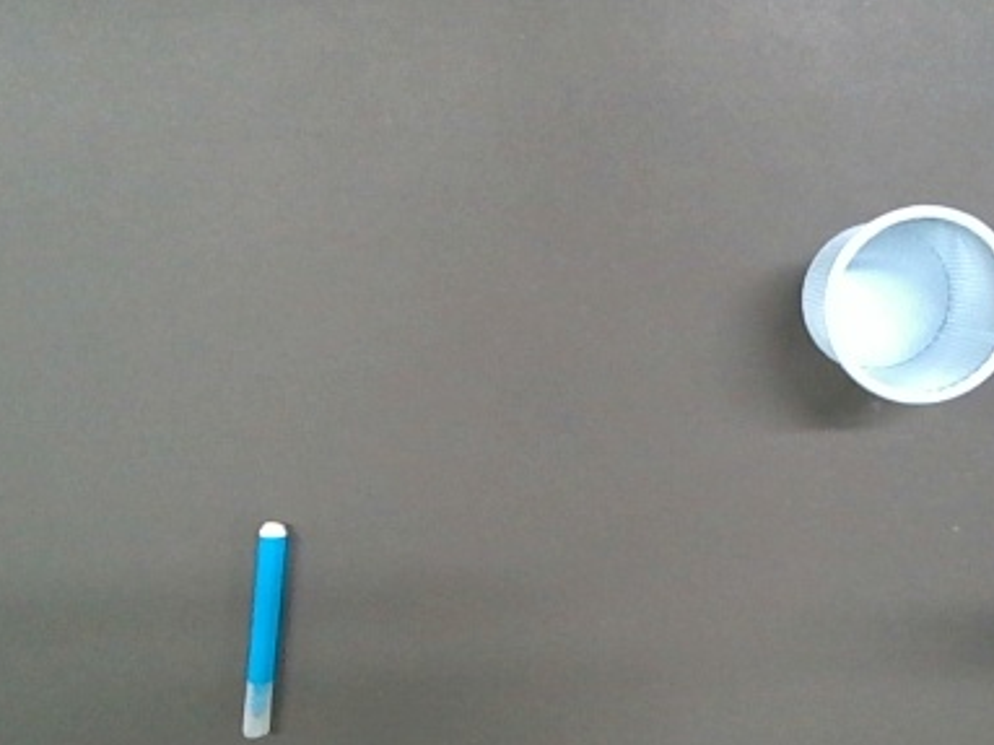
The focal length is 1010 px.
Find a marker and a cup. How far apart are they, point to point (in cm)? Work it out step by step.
Marker: at (276, 538), depth ≈ 57.5 cm
Cup: at (914, 292), depth ≈ 53.6 cm
Difference across the image ≈ 37.9 cm
Depth difference = 57.5 − 53.6 = 3.9 cm
Total distance = √(difference across the image² + depth difference²) = √(37.9² + 3.9²) = 38.1 cm
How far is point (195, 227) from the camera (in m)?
0.56
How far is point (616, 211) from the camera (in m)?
0.55
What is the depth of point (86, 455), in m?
0.58
